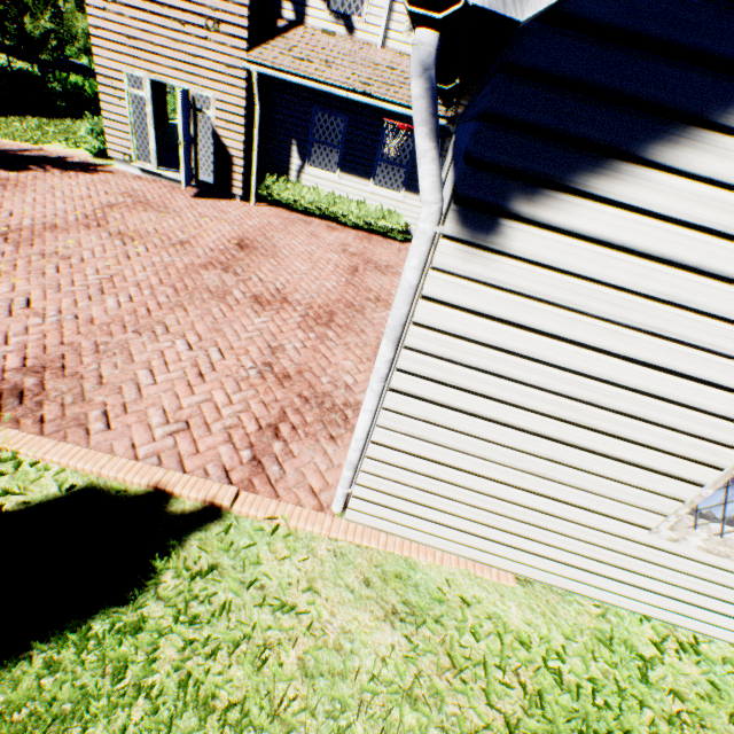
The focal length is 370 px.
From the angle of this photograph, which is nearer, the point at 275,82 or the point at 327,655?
the point at 327,655

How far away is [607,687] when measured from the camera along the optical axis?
263cm

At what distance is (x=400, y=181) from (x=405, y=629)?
37.3 ft

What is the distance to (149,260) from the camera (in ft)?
21.7

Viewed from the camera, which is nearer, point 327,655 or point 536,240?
point 536,240

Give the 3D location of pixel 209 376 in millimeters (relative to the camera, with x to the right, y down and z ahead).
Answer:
(-1927, 119, 4484)

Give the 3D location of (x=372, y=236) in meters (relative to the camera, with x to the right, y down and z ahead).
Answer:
(0.15, -3.84, 10.84)

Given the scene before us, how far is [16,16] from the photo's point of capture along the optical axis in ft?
61.9

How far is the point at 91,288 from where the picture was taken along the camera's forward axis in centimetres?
549

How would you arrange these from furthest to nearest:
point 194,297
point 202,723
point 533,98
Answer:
point 194,297, point 202,723, point 533,98

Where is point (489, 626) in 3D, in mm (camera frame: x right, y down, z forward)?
(920, 1956, 2764)

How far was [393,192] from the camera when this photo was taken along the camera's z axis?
10.9 metres

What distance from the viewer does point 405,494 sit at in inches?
114

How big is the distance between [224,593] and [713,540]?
3.50m

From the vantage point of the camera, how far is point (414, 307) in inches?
89.6

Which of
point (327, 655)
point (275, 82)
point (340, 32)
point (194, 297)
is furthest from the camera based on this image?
point (275, 82)

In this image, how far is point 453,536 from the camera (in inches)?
121

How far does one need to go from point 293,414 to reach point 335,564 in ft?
5.86

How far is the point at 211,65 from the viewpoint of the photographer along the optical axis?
9.11m

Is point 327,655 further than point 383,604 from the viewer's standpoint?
No

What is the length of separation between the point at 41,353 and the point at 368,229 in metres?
8.95

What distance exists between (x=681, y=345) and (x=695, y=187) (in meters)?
0.77

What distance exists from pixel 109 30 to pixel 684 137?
13136mm
